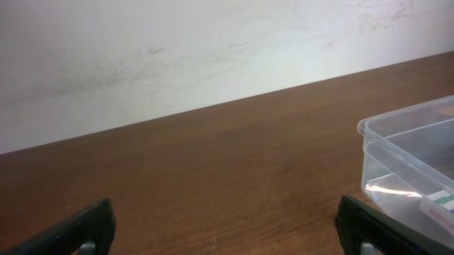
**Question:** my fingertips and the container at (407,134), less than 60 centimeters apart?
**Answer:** yes

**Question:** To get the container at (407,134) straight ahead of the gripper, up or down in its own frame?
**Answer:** down

